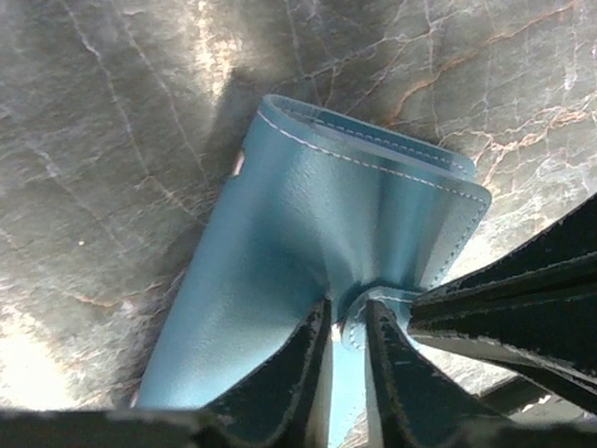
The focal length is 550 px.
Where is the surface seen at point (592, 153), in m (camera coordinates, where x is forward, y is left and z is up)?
(0.188, -0.105, 0.025)

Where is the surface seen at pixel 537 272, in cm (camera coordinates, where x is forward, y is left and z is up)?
(10.6, -4.8, -1.0)

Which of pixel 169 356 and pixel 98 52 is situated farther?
pixel 169 356

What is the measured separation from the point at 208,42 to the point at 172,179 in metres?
0.03

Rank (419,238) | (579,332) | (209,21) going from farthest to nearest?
(419,238)
(209,21)
(579,332)

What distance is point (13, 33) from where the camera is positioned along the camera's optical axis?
10.1 centimetres

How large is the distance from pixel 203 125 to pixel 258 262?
3.5 cm

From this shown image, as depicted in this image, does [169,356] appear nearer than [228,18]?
No

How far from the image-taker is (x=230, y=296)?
0.14m

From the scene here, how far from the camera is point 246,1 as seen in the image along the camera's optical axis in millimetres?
113

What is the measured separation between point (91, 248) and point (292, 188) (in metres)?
0.05

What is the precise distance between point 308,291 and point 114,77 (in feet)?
0.22

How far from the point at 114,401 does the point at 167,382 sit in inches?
0.70

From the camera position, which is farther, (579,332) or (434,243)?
(434,243)

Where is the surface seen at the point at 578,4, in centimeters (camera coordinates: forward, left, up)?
(14.9, -7.8, 6.1)

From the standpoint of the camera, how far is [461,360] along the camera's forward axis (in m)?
0.23

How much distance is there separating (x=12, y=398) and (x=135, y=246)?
5.1cm

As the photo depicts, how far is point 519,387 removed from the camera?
274mm

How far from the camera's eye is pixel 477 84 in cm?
14.9

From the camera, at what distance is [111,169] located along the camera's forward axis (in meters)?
0.12

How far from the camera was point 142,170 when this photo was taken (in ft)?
0.41

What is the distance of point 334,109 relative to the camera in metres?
0.14

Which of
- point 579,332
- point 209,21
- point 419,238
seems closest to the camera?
point 579,332
